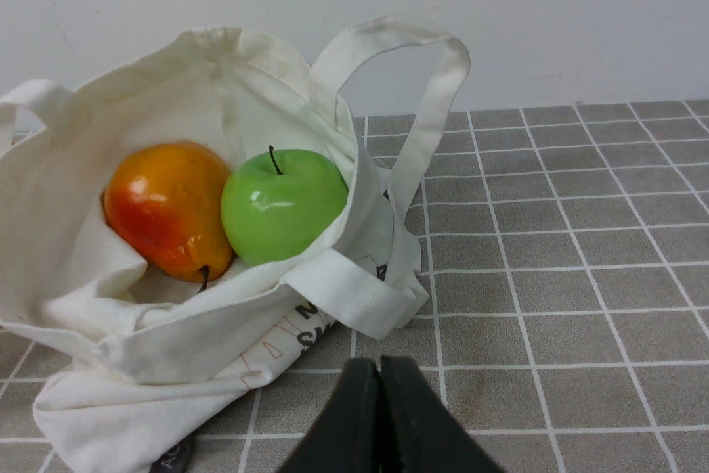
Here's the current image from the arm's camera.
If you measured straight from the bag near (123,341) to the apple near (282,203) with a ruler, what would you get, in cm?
About 11.5 cm

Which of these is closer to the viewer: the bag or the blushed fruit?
The bag

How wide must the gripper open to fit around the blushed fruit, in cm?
About 8.7 cm

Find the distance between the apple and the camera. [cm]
About 32.5 cm

